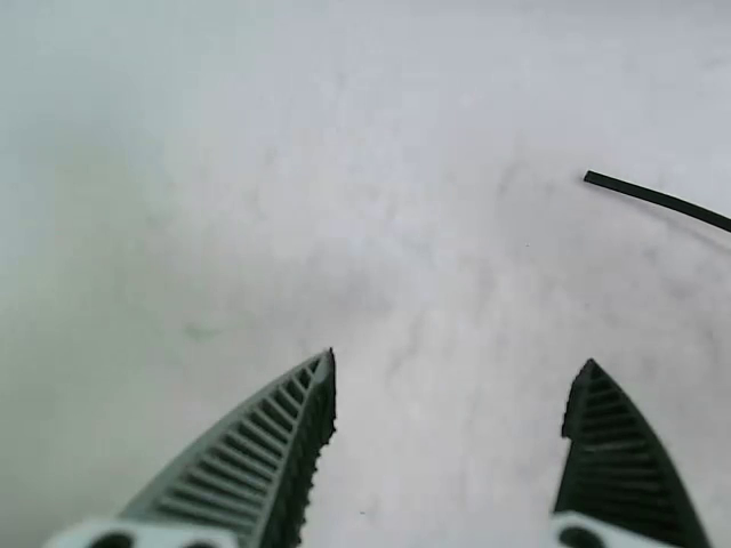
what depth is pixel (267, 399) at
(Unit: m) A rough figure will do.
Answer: 0.11
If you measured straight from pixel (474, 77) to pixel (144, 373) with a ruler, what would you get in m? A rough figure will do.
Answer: 0.16
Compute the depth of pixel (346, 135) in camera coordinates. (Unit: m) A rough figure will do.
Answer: 0.19
